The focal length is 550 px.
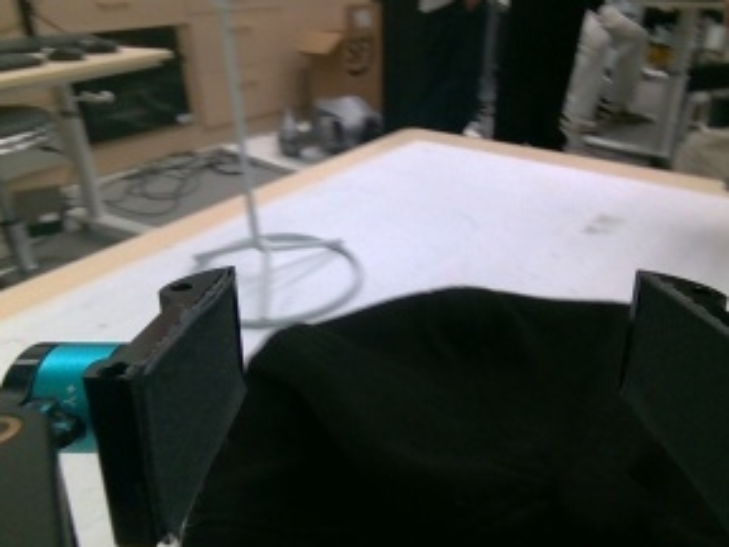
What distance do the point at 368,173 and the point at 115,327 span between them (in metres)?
0.35

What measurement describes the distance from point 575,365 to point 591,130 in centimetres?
329.6

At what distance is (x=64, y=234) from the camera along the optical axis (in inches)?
79.90

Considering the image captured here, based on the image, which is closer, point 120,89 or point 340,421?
point 340,421

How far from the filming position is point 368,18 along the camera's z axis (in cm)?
303.2

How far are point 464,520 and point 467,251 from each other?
0.32 m

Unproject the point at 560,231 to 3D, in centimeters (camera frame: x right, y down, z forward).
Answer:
(17.8, -3.8, 49.2)

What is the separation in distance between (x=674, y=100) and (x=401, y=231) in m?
2.55

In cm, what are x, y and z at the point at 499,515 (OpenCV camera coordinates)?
(4.0, 7.2, 16.1)

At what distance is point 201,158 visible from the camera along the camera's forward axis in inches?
112.89

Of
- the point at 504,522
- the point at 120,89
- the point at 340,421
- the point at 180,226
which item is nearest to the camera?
the point at 504,522

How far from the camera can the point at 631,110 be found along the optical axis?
3415 millimetres

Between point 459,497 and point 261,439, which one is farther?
point 261,439

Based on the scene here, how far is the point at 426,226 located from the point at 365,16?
9.386 ft

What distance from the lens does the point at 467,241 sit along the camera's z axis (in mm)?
477

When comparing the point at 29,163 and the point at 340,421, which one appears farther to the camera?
the point at 29,163

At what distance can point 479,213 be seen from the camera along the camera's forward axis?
531 mm

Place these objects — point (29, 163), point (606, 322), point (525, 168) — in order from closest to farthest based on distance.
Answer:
point (606, 322)
point (525, 168)
point (29, 163)

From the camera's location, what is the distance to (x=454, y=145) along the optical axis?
0.75 meters

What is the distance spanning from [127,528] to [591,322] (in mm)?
216

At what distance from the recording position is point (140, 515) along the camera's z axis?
6.9 cm

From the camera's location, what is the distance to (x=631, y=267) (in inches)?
16.98

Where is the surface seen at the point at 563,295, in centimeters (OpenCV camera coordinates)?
(14.6, 1.6, 39.9)
